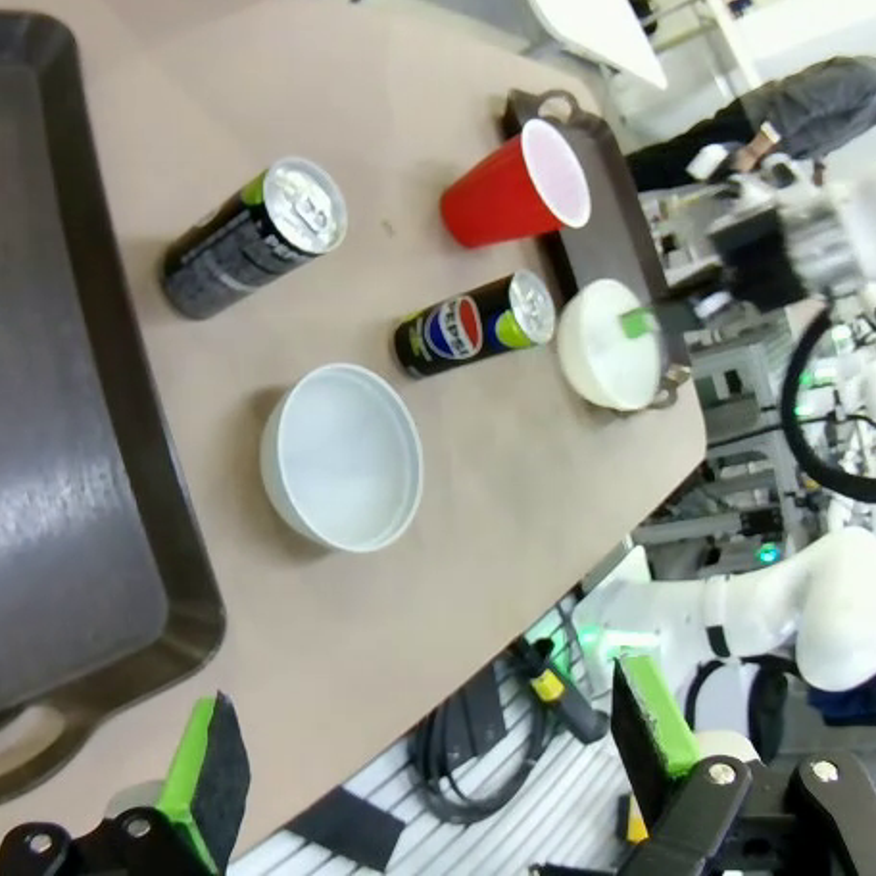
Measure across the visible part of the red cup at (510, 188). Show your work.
Real size: about 8.0 cm
Endpoints: (486, 159), (546, 232)
Size in pixels = sqrt((546 - 486)^2 + (232 - 159)^2) = 94 px
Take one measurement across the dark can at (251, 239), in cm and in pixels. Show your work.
Real size: about 4.9 cm
Endpoints: (229, 198), (273, 279)
Size in pixels = sqrt((273 - 229)^2 + (279 - 198)^2) = 92 px
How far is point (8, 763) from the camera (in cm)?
28.9
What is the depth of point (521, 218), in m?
0.556
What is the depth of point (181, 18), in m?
0.451
